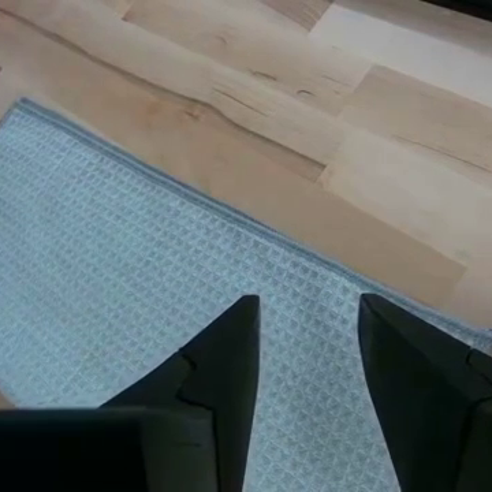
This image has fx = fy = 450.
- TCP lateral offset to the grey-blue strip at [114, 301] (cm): 11.1 to the left
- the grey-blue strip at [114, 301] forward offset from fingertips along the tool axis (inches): 6.0
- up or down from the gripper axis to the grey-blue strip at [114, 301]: down
